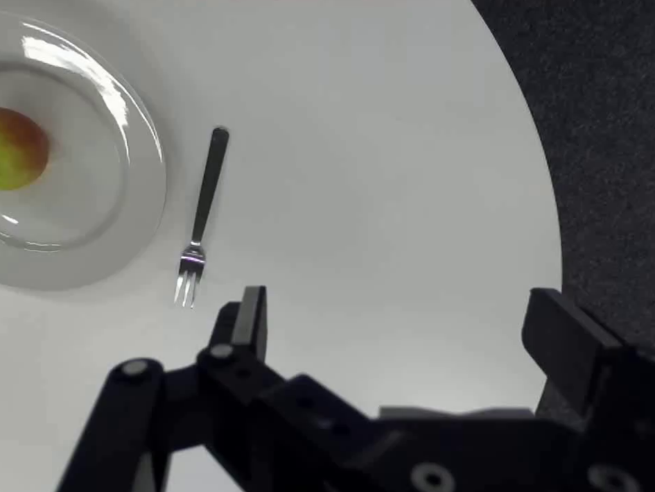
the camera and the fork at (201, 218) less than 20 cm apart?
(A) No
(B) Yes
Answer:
(A)
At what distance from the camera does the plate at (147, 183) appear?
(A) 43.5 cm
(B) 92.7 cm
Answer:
(A)
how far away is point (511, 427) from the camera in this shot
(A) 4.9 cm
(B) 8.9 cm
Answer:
(B)
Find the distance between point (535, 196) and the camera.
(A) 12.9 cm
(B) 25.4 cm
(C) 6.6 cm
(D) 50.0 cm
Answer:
(D)
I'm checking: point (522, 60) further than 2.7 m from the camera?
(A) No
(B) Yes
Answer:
(A)
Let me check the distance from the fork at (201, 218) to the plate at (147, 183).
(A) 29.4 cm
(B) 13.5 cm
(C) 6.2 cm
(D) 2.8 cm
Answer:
(C)
